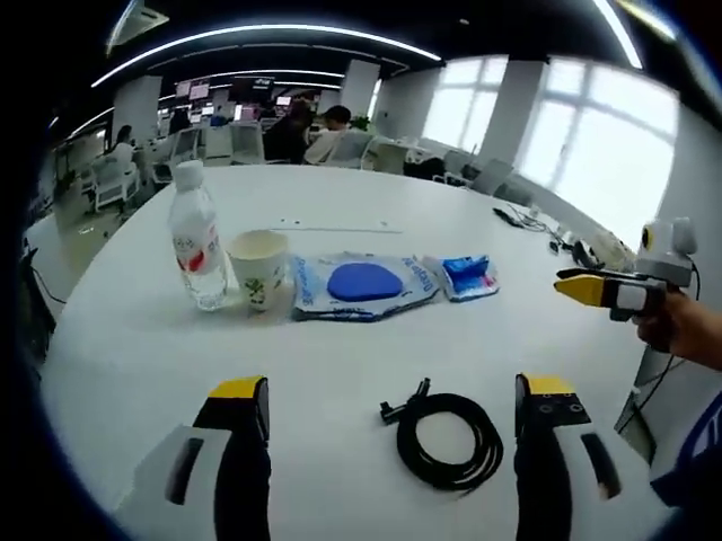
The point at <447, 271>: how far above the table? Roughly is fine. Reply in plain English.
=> Its height is 1 inch.
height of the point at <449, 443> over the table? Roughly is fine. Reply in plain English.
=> It's 0 inches up.
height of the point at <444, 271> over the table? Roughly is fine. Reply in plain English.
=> It's 1 inch up.
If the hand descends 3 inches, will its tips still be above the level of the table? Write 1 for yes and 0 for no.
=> 1
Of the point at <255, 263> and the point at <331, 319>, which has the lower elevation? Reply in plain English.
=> It's the point at <331, 319>.
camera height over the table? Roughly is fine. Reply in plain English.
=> It's 9 inches up.
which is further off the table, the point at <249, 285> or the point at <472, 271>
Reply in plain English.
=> The point at <249, 285> is higher.
